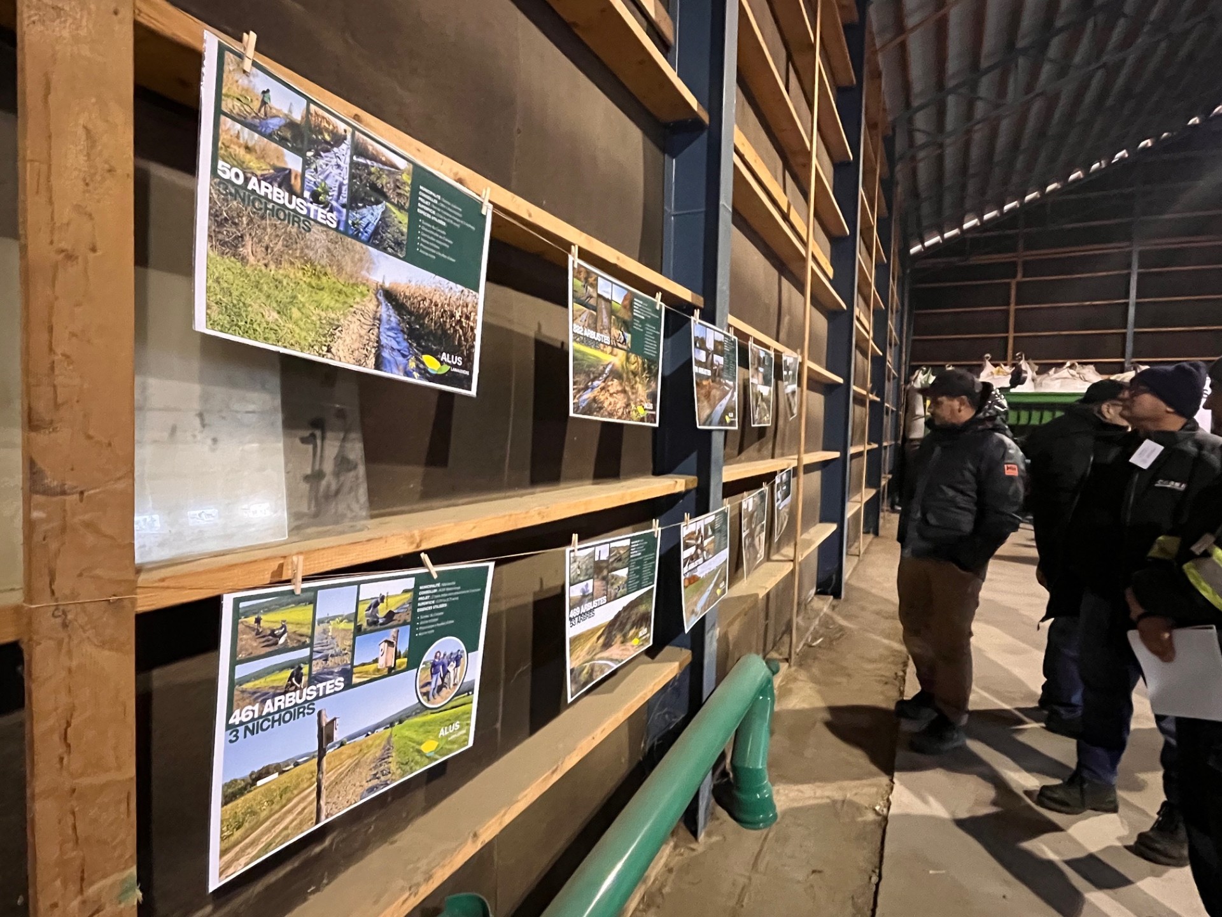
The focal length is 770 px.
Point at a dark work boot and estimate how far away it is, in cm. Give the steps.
Position in the image: (1077, 796)
Edges: (1035, 796), (1115, 796)
Apparent size = 1115 - 1035 = 80 px
Physical size ~ 30.4 cm
Distance from the camera = focal length * physical size / apparent size = 770 * 30.4 / 80 = 292.6 cm
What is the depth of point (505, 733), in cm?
193.1
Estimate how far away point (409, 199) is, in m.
1.345
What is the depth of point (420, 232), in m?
1.372
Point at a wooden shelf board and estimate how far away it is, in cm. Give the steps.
Position in the image: (390, 539)
Edges: (136, 598), (693, 481)
Apparent size = sqrt((693 - 136)**2 + (598 - 481)**2) = 569 px
Physical size ~ 103.6 cm
Distance from the camera = focal length * physical size / apparent size = 770 * 103.6 / 569 = 140.2 cm
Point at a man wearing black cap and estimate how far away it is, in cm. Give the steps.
Position in the image: (951, 546)
Edges: (929, 751), (969, 373)
Apparent size = sqrt((969 - 929)**2 + (751 - 373)**2) = 380 px
Physical size ~ 168.2 cm
Distance from the camera = focal length * physical size / apparent size = 770 * 168.2 / 380 = 340.8 cm
